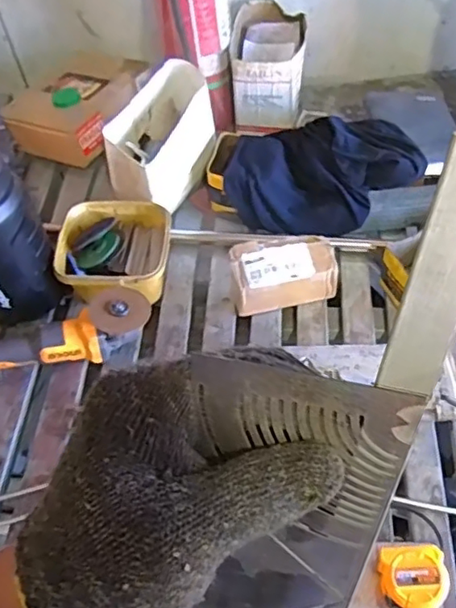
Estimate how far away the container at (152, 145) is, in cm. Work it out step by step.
Opposite edges: (170, 59), (170, 214)
Real span ≈ 27.7 cm
Apparent span = 214 - 59 = 155 px
Focal length ≈ 580 px
Distance from the camera = focal length · real span / apparent span = 580 · 27.7 / 155 = 103.7 cm
